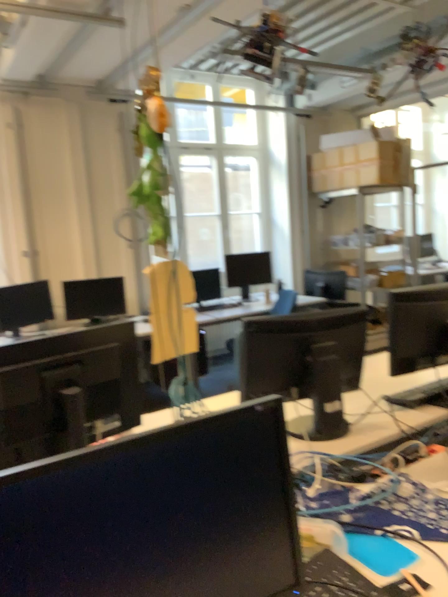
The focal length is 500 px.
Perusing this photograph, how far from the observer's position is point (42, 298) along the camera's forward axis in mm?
4316

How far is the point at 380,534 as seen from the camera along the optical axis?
1228mm

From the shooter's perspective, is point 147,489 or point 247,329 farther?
point 247,329

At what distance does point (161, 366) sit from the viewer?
1.48m

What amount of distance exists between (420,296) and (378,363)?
57 cm

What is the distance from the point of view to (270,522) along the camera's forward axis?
909mm

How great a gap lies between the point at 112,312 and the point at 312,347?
306 centimetres

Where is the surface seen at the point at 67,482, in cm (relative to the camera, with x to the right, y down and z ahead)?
(-23, 27, 73)

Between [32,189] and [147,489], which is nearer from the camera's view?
[147,489]

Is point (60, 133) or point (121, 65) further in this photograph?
point (60, 133)

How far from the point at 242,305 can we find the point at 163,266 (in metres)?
3.30

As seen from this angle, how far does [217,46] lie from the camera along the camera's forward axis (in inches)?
140

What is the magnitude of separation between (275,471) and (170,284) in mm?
712

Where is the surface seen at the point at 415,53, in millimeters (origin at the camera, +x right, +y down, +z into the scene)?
(781, -997, 2061)

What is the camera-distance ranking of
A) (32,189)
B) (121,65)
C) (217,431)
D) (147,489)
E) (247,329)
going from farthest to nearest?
(32,189) > (121,65) > (247,329) > (217,431) > (147,489)

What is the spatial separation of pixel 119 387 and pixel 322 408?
747 millimetres

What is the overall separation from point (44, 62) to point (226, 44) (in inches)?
54.4

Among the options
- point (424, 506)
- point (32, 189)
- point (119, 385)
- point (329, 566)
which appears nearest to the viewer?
point (329, 566)

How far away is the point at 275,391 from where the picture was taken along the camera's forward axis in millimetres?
1889

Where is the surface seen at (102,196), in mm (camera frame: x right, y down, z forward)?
(-1189, -981, 4887)

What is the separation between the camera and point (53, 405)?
143cm

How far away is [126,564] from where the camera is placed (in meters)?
0.77

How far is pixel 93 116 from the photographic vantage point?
478 cm
